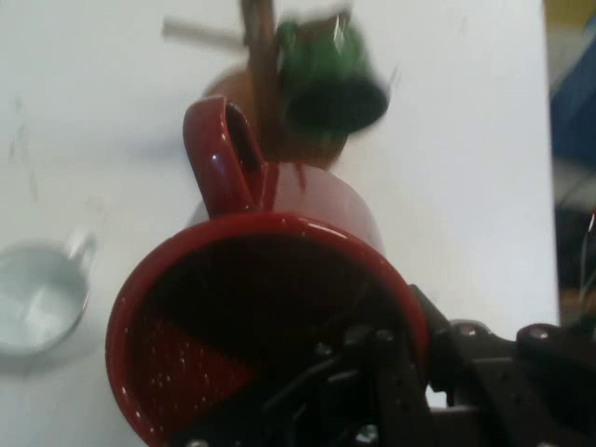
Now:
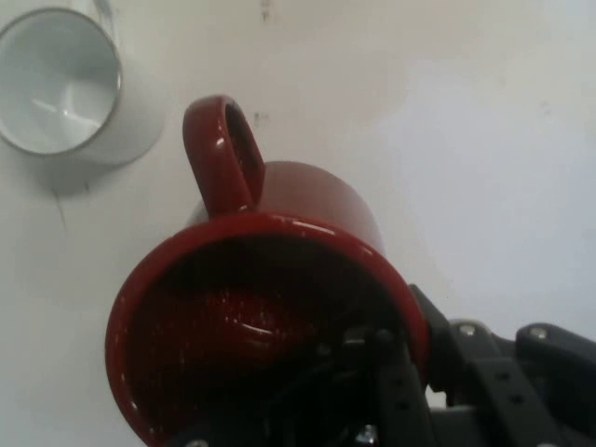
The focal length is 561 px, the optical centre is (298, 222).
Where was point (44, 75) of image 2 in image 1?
[26, 282]
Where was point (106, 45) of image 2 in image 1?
[84, 278]
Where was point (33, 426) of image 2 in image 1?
out of view
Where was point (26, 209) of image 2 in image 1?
out of view
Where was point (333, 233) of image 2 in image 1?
moved
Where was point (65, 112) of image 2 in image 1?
[32, 310]
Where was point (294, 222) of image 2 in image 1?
moved
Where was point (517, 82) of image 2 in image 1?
hidden
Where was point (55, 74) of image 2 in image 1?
[36, 282]
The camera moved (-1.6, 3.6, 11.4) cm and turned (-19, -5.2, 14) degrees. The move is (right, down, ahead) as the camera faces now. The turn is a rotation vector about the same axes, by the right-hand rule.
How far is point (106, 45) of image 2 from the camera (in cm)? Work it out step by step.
In image 1: (84, 278)
Lens distortion: small
With the camera's turn undone = (84, 278) rotated by (19, 5.2, -14) degrees = (136, 136)
Disparity in y = 136 - 45 = 91 px
Pixels from centre = 136 - 222 = -86 px
Depth = (focal length * move down - pixels from centre * move ahead) / disparity = (561 * 3.6 - (-86) * 11.4) / 91 = (2019.6 - (-980.4)) / 91 = 3000 / 91 = 33.0 cm
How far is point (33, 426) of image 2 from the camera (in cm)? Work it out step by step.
In image 1: out of view, so can't triangulate
Depth ≈ 40.7 cm
